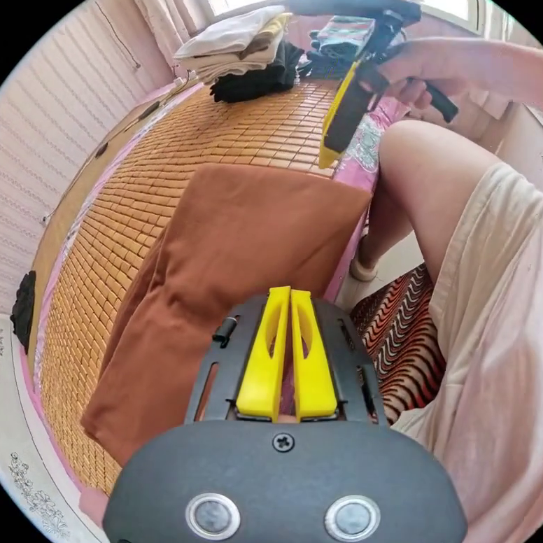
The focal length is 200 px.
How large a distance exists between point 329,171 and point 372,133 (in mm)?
201

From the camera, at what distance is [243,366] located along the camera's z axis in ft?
0.233

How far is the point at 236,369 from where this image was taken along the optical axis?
0.070 meters

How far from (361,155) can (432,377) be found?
1.396 ft

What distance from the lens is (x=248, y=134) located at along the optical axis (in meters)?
0.448

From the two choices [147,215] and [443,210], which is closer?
[443,210]

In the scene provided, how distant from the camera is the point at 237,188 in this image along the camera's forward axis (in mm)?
323

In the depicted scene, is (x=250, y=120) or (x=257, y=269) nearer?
(x=257, y=269)

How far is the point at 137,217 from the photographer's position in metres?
0.473

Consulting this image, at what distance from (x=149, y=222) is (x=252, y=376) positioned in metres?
0.515

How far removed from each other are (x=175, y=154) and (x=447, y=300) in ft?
2.435

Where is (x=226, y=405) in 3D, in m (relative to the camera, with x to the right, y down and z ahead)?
(-0.016, 0.045, 0.057)

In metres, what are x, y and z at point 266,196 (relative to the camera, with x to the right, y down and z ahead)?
(-0.009, -0.121, 0.306)

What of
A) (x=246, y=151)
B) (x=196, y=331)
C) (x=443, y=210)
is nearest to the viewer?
(x=443, y=210)

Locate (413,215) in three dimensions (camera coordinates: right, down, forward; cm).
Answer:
(22.9, -9.7, 26.4)

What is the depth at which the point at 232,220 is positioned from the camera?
31.2 cm

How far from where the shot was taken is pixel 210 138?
0.496 meters

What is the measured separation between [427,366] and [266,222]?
1.024 ft

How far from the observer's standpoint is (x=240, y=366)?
7.1 centimetres

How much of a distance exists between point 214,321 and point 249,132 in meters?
0.470

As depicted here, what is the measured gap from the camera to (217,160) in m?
0.438

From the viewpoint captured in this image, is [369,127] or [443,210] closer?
[443,210]

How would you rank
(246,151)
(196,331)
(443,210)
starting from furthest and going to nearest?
1. (246,151)
2. (196,331)
3. (443,210)
